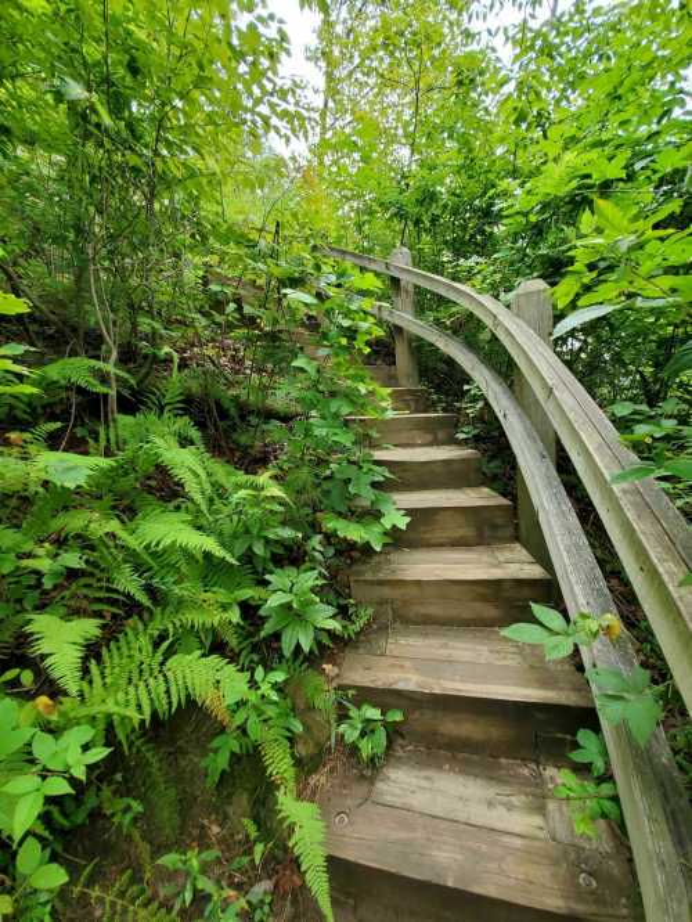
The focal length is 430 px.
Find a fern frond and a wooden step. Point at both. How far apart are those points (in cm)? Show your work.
Fern frond: at (176, 535), depth ≈ 144.9 cm
Wooden step: at (468, 688), depth ≈ 143.2 cm
Gap in the image plane ≈ 109.3 cm
Depth gap = 144.9 - 143.2 = 1.7 cm
Distance = √(gap in the image plane² + depth gap²) = √(109.3² + 1.7²) = 109.3 cm
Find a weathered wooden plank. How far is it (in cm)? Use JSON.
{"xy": [474, 847], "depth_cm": 116.7}
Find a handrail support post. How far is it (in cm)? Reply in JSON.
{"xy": [532, 406], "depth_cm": 183.7}
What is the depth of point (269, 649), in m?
1.605
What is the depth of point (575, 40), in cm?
244.3
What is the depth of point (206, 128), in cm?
189.2
